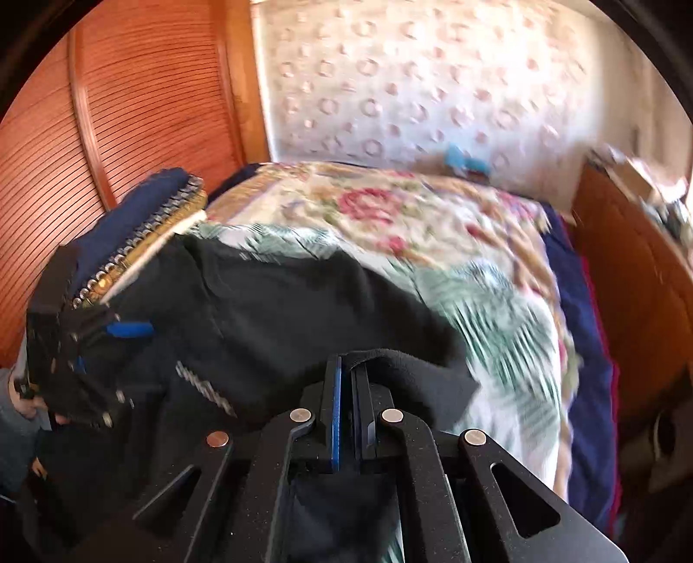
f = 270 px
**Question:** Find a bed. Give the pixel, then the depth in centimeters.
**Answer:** x=498, y=303, 22.7 cm

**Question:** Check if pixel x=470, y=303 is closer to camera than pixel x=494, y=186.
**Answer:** yes

